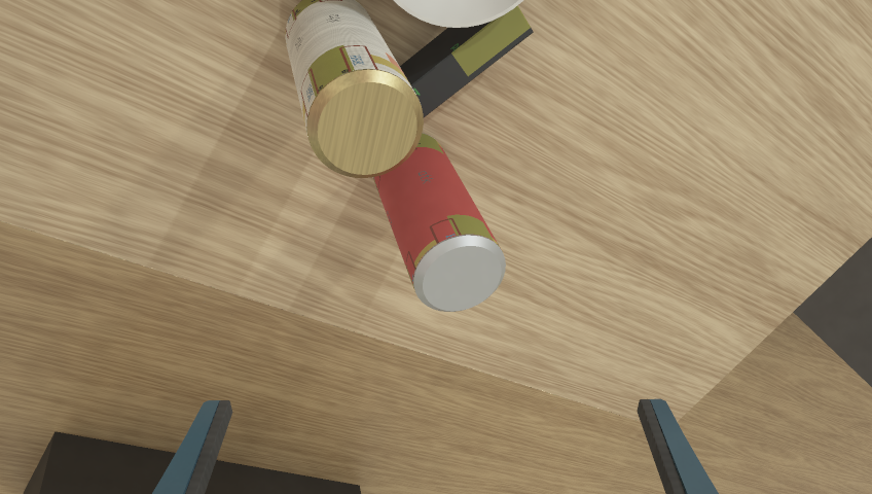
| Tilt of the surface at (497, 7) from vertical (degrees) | 8 |
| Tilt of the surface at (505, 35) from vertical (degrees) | 90 |
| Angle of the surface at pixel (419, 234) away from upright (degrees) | 0 |
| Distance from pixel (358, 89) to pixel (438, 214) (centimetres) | 10.3 |
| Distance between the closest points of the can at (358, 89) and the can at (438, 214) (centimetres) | 5.3 |
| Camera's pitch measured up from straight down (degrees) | 39 |
